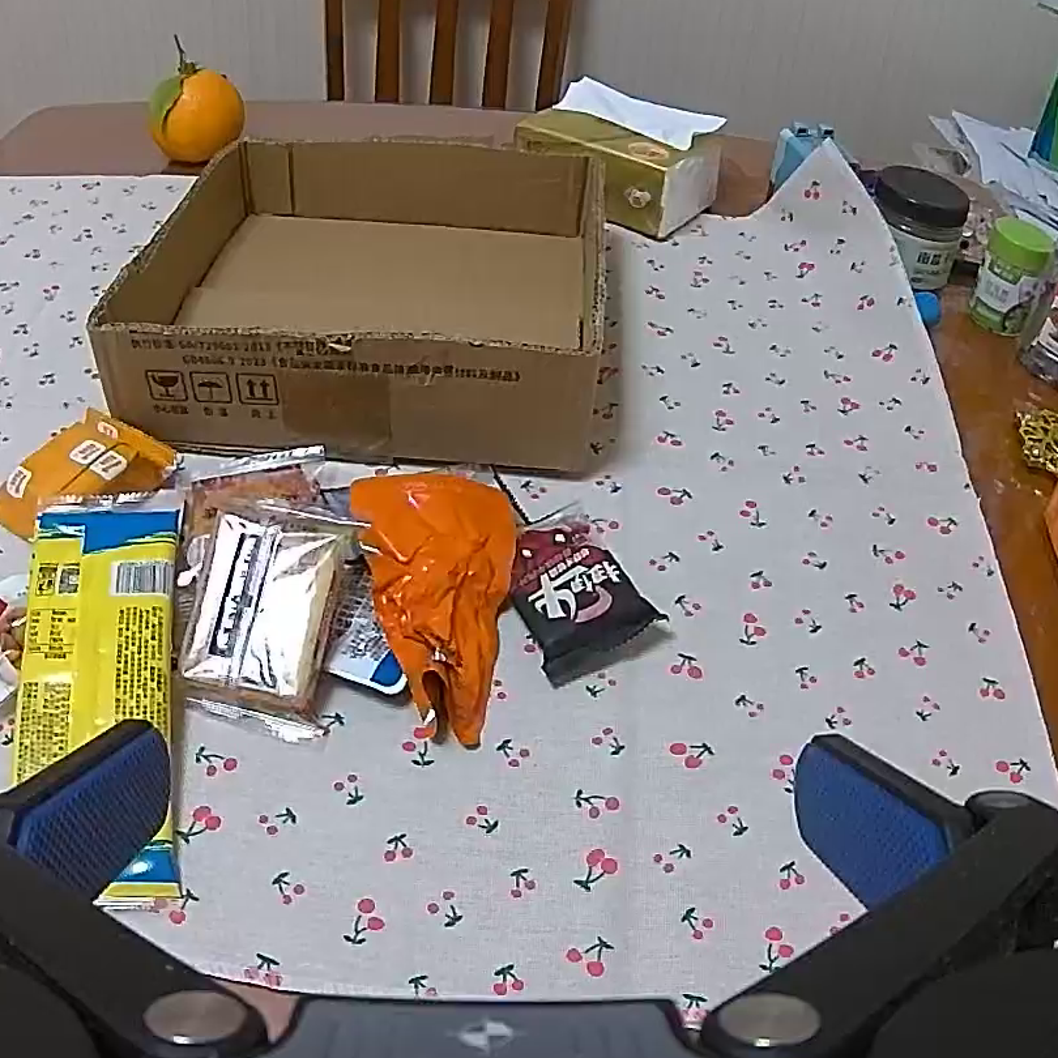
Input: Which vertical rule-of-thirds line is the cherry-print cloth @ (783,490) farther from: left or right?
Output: Left.
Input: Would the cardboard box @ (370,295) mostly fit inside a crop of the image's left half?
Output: Yes.
